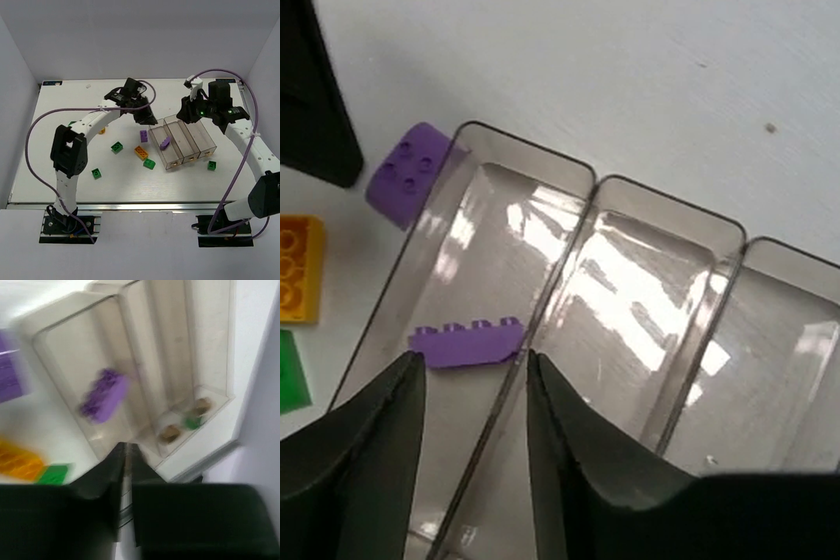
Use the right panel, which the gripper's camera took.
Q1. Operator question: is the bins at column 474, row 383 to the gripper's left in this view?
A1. Yes.

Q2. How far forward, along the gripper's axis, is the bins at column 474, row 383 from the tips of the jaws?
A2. Approx. 110mm.

